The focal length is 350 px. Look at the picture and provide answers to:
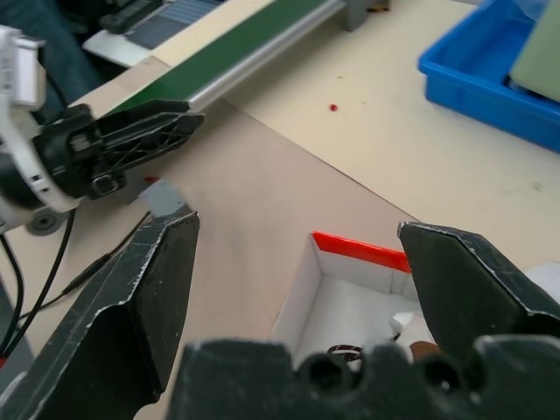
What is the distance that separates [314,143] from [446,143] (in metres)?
0.16

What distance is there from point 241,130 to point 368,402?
1.586ft

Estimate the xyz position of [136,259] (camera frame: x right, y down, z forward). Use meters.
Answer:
(-0.027, 0.010, 0.067)

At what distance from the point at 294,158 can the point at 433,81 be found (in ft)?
0.64

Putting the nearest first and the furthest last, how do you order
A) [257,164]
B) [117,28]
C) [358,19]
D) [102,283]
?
[102,283] < [257,164] < [358,19] < [117,28]

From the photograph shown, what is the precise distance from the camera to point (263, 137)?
48.7 centimetres

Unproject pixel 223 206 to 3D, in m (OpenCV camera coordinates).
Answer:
(-0.066, -0.004, 0.430)

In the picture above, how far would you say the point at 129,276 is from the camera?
0.206 ft

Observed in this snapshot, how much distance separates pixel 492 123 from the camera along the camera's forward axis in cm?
40.9

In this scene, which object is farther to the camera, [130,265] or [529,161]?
[529,161]

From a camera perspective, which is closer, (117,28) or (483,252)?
(483,252)

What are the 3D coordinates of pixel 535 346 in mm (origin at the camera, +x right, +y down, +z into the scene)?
(39, 21, 52)

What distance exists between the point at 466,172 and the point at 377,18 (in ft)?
1.16

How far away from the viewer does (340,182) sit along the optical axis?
417mm

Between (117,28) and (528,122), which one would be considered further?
(117,28)

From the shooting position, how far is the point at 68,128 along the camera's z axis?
240mm

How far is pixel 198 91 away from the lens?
0.46 meters

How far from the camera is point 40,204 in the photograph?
255 mm

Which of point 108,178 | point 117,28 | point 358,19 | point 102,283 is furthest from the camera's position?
point 117,28

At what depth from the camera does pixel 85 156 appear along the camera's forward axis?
0.24 m

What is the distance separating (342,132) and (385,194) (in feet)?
0.38

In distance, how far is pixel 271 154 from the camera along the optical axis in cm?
46.6

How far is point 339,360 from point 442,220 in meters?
0.35
